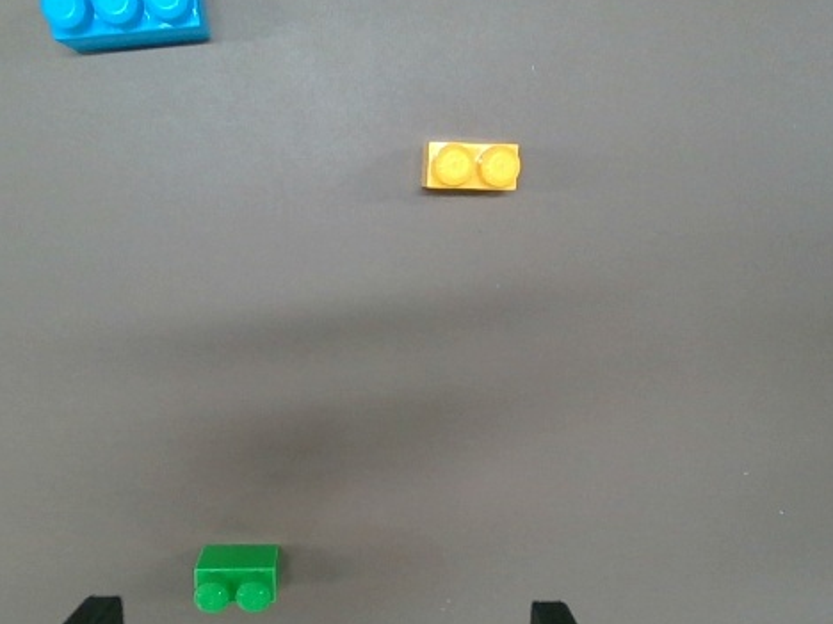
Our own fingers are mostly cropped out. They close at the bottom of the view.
How far apart are the jaw tips and the yellow block, in meters? Answer: It's 0.355 m.
Camera distance of the blue three-stud brick at 116,13, in meters? Answer: About 0.416 m from the camera.
Do you need to move left to be aligned with the blue three-stud brick at 116,13? True or false? Answer: True
The green two-stud brick at 232,573, relative to the gripper: left side or right side? Answer: I'm going with left.
Going 0.19 m along the direction the fingers point: short of the green two-stud brick at 232,573 still? True or false? Answer: True
Check the wrist cam and decide if the hand goes up or down to aim at the blue three-stud brick at 116,13. Answer: Go up to aim at the blue three-stud brick at 116,13.
